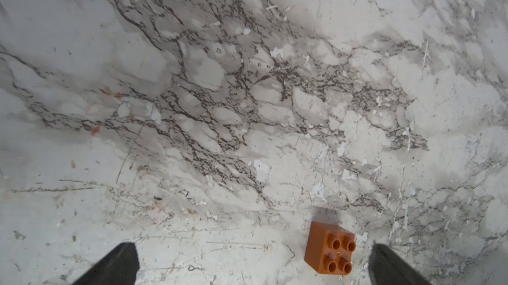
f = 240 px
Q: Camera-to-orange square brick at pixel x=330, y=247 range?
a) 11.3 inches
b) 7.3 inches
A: b
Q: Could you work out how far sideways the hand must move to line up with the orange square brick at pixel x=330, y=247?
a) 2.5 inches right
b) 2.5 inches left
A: a
